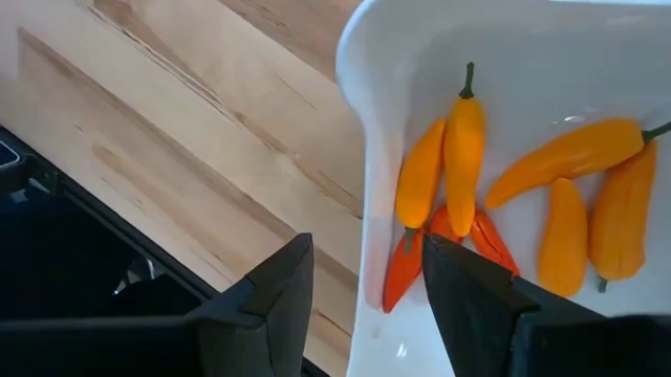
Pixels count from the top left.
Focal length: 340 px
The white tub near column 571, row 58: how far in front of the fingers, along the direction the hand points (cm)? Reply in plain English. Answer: Measured along the approach axis, the fingertips are short of the white tub near column 571, row 58 by 3.8 cm.
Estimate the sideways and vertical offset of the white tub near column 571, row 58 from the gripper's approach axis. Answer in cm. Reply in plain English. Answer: In gripper coordinates, pointing the fingers straight at the white tub near column 571, row 58 calls for a shift of 7.5 cm right and 5.8 cm up.
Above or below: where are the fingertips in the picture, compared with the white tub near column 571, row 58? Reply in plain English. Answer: The fingertips appear below the white tub near column 571, row 58 in the picture.
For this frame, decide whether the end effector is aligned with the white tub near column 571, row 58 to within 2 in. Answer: no
